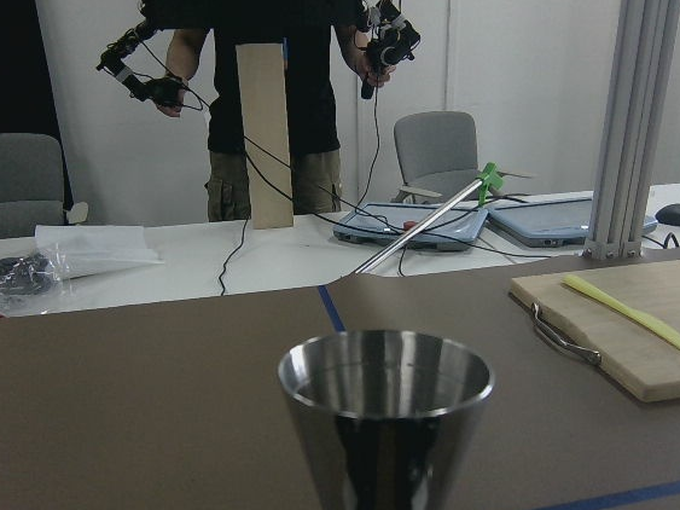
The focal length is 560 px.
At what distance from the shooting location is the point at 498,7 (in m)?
2.571

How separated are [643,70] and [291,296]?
1.579ft

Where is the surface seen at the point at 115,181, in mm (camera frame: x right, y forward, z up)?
(-962, 2415, 313)

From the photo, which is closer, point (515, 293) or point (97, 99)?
point (515, 293)

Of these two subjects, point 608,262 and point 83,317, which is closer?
point 83,317

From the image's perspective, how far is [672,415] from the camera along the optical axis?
43.6 centimetres

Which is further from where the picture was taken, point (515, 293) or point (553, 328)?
point (515, 293)

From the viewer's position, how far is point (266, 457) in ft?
1.332

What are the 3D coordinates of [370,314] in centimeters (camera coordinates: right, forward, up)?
(3.3, 61.9, -6.6)

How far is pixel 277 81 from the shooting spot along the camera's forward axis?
46.61 inches

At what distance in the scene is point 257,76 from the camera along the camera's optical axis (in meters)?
1.175

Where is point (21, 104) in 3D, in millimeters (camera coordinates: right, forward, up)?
(-1220, 2159, 575)

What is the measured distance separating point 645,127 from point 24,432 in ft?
2.369

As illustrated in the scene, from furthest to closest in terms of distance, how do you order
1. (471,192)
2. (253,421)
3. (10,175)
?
(10,175), (471,192), (253,421)

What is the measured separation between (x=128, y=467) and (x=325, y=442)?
0.855ft

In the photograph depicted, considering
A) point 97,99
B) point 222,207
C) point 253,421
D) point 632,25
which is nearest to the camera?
point 253,421

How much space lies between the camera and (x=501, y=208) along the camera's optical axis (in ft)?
4.199

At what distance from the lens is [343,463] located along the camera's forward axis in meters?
0.201

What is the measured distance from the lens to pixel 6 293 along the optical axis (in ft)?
2.825

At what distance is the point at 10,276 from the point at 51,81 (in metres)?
1.654

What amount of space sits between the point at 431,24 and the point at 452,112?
0.474m

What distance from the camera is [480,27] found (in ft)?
8.473

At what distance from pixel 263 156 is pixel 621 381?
914 mm
